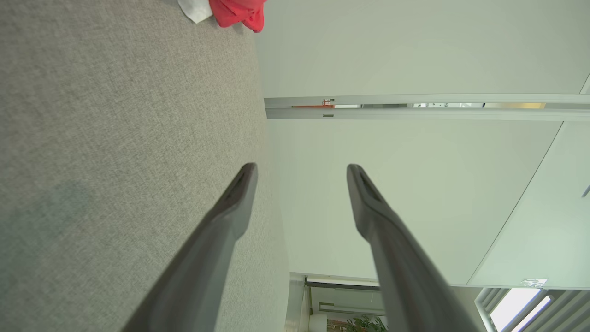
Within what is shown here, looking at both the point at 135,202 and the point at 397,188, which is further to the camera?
the point at 397,188

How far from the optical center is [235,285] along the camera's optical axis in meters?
0.282

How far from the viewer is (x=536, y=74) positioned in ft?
1.924

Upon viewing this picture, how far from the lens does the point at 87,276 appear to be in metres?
0.117

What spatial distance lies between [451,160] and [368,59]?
45.7 centimetres

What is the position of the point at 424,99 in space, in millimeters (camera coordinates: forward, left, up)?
(674, -392, 180)

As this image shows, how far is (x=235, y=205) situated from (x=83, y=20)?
4.89 inches

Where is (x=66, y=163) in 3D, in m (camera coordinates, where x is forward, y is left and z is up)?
(0.105, 0.112, -0.002)

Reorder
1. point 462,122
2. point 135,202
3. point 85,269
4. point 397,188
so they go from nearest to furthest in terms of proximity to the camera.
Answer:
point 85,269, point 135,202, point 462,122, point 397,188

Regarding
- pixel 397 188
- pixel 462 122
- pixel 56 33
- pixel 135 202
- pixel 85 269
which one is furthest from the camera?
pixel 397 188

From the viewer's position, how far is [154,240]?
158mm

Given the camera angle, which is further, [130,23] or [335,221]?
[335,221]

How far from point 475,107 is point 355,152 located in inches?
14.96

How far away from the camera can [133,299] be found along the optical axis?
0.145 m

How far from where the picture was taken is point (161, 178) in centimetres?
16.1

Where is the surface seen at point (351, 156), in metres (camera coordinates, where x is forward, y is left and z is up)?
(0.811, -0.202, 0.011)

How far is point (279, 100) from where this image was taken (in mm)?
742

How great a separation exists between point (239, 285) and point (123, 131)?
0.246 meters

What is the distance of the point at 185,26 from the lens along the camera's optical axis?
176 millimetres

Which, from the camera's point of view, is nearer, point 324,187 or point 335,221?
point 324,187

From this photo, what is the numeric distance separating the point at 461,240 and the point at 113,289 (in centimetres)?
120.3

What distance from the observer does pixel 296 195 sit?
0.952 m

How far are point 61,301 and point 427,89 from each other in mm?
801
